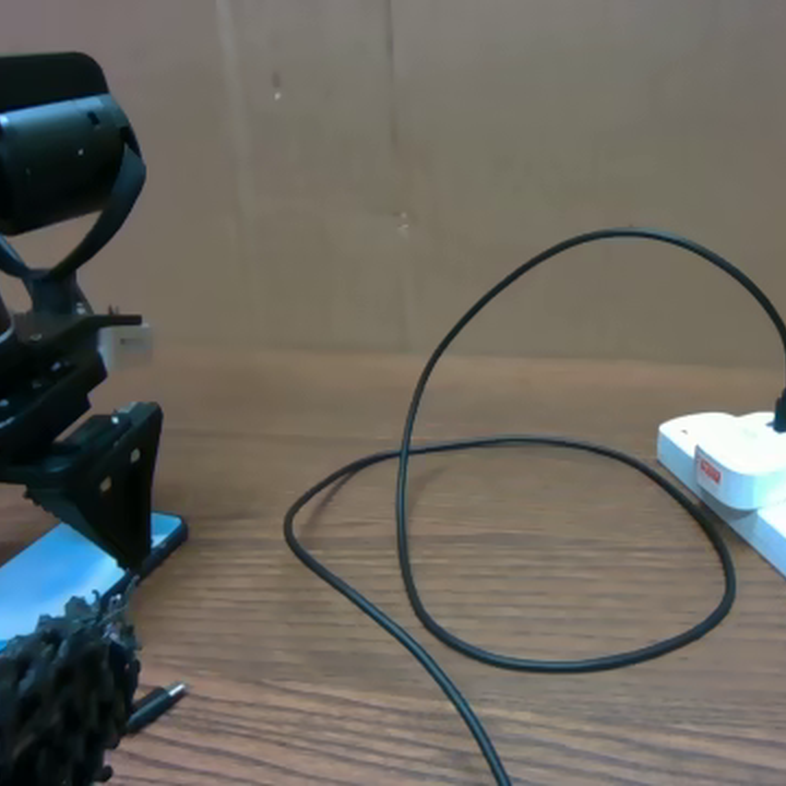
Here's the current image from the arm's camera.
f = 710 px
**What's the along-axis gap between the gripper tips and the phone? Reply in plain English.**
Along the tool axis, the phone sits beyond the tool tip by 9.0 in.

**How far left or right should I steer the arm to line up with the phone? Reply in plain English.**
The side-to-side move that centers the gripper on the phone is 9.0 in left.

